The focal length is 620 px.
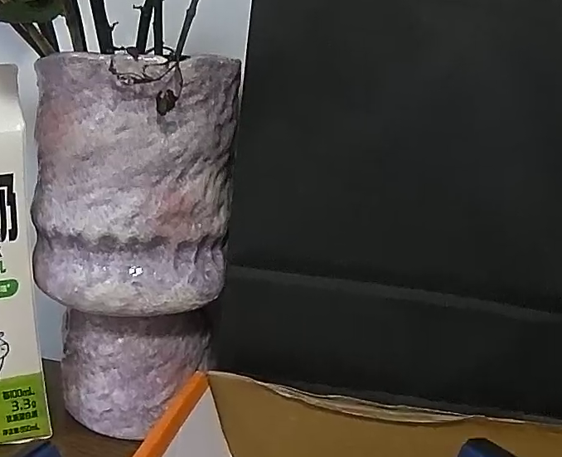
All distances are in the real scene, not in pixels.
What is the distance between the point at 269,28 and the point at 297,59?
0.022m

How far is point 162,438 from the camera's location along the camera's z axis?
0.266 meters

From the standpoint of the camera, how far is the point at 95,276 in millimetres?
334

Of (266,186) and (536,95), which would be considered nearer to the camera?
(536,95)

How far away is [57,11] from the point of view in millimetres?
319

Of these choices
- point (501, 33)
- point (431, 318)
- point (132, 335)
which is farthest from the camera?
point (132, 335)

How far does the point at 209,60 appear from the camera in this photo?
32.9 cm

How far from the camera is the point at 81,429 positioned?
0.382 m

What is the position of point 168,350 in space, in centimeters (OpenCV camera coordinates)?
(-6.9, 7.4, 37.1)

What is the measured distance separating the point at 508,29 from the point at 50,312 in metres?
0.343

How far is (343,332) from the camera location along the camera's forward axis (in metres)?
0.336

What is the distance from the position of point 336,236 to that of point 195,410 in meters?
0.117

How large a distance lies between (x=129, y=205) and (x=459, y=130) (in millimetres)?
177

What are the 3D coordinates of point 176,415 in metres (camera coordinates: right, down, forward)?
(-0.050, 0.089, 0.286)

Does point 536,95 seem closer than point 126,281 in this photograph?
Yes

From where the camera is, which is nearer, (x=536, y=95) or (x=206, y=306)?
(x=536, y=95)

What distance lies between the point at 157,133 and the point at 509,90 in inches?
7.24

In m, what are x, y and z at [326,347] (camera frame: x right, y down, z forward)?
(0.025, 0.066, 0.339)

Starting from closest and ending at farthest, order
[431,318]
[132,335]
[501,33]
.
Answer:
[501,33]
[431,318]
[132,335]

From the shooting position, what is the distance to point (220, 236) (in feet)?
1.195

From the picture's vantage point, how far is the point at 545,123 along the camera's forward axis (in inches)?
11.53

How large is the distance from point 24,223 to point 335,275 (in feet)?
0.580

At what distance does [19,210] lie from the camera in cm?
32.7
